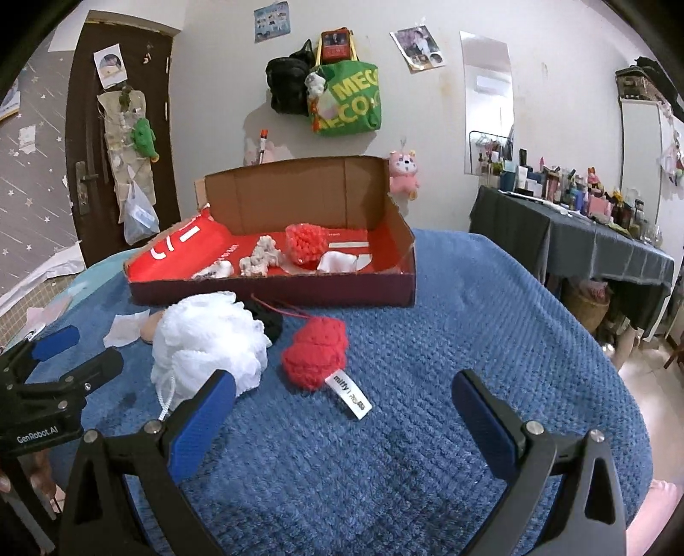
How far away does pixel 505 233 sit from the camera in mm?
913

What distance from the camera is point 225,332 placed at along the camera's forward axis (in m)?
0.148

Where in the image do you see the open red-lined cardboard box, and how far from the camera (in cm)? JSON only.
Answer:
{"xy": [274, 290], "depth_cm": 24.7}

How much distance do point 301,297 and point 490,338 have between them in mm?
183

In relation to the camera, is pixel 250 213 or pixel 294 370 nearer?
pixel 294 370

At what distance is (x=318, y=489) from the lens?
11.2 cm

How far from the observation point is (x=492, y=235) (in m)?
1.049

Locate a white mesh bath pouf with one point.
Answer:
(208, 337)

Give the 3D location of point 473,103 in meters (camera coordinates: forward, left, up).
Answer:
(0.943, -0.673, 0.992)

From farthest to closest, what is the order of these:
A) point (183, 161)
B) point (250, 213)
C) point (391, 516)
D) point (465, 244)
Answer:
point (183, 161), point (250, 213), point (465, 244), point (391, 516)

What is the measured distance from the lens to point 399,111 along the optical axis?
1041 millimetres

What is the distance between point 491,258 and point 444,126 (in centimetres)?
108.4

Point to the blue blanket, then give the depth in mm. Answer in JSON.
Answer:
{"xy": [469, 343], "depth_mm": 206}

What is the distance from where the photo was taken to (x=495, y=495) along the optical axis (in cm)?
9.4

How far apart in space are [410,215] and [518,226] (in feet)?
2.053

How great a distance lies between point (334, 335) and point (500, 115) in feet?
4.908

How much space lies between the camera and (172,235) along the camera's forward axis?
356 mm

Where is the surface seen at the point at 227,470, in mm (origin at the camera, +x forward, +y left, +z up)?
(118, 67, -101)

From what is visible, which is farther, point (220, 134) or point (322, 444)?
point (220, 134)

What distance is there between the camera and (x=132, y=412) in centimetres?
14.3
